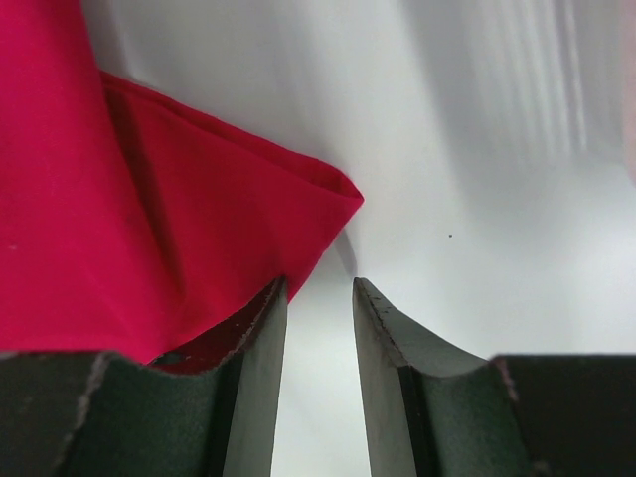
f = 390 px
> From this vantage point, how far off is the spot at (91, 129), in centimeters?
about 10.8 cm
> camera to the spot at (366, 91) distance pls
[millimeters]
about 119 mm
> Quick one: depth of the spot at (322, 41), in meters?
about 0.111 m
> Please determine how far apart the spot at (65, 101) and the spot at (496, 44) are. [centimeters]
about 12.3 cm
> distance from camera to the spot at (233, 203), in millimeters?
about 130 mm
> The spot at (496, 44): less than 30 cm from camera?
yes
